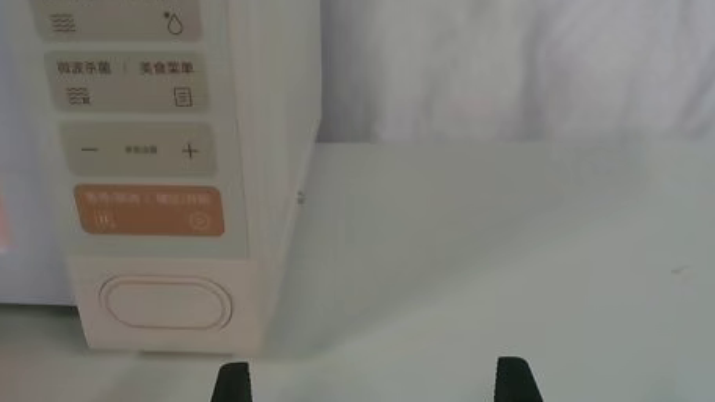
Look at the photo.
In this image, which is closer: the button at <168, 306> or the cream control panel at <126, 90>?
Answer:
the cream control panel
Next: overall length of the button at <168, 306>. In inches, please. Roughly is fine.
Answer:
2in
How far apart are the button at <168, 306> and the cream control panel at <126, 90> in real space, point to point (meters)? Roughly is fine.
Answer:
0.10m
